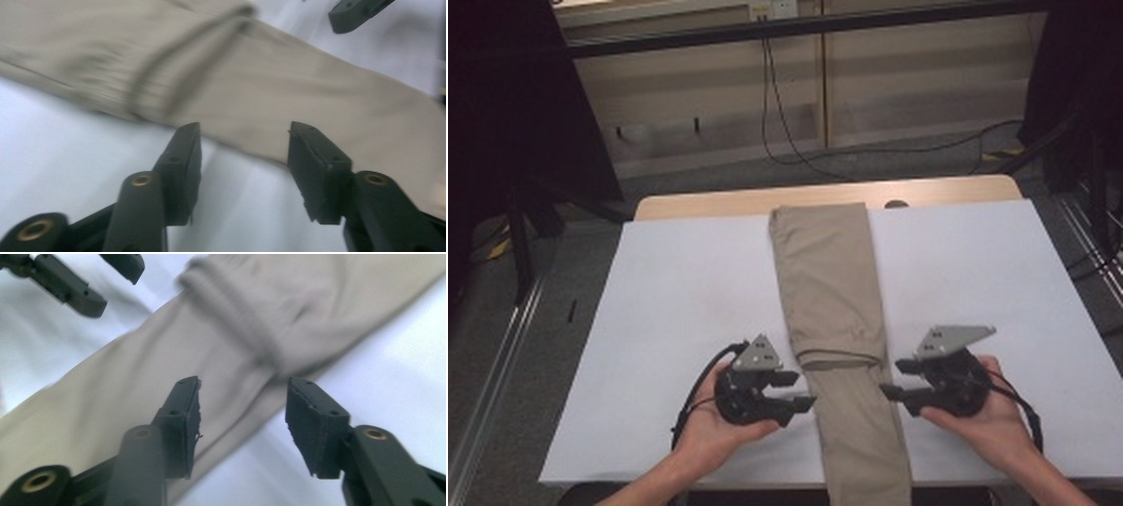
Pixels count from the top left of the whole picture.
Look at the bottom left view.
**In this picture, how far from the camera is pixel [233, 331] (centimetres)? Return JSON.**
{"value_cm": 17}

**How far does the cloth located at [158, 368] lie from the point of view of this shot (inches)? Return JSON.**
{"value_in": 6}

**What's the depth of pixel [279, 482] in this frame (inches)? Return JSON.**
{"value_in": 5}

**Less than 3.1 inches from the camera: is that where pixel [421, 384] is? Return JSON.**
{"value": false}

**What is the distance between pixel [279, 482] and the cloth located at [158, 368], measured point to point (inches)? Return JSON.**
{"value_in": 4}

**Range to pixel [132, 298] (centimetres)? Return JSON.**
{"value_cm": 20}

